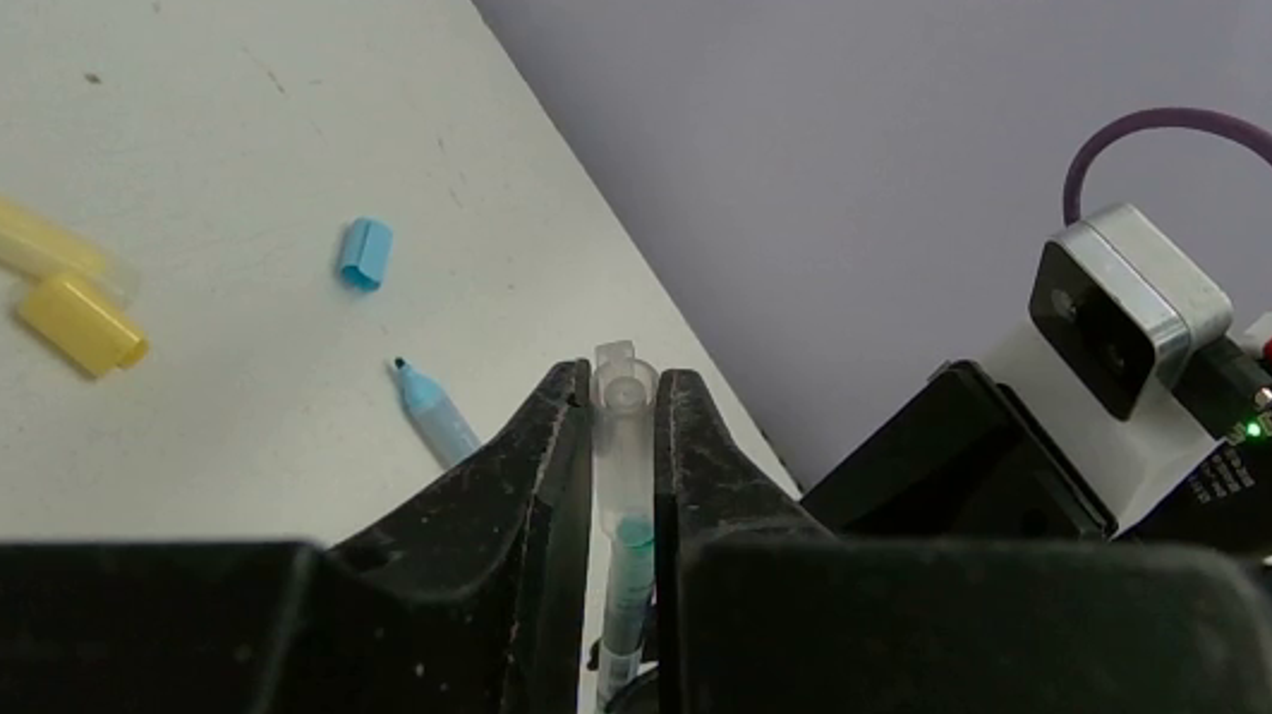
need width of the yellow cap at 65,307
(in inches) Digits only.
Answer: 1.0
Whats the length of the yellow cap at 65,307
(in inches) Digits only.
Answer: 1.7
From where this photo was taken, how far away is the light blue pen at 437,422 in inches? Digits only.
Answer: 19.1
What's the range from the camera to the small blue cap at 370,238 in inches? Digits only.
Answer: 19.9
The yellow cap at 65,307 — depth in inches? Digits only.
Answer: 13.7
